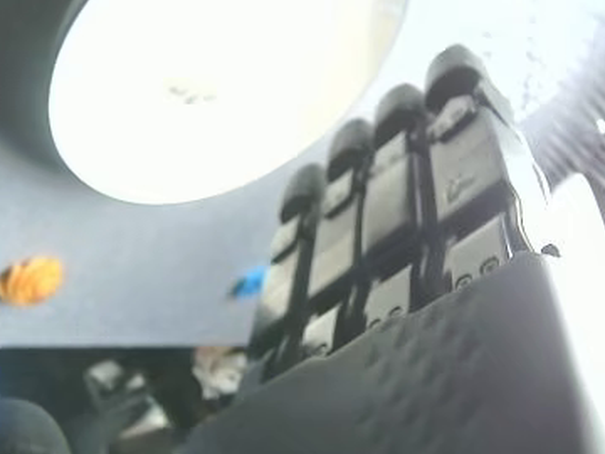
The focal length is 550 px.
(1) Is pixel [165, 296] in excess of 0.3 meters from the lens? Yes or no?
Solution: yes
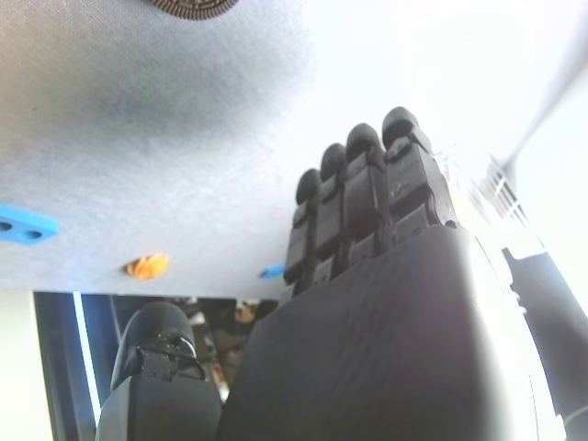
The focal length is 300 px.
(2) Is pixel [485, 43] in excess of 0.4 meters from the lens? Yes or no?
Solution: no
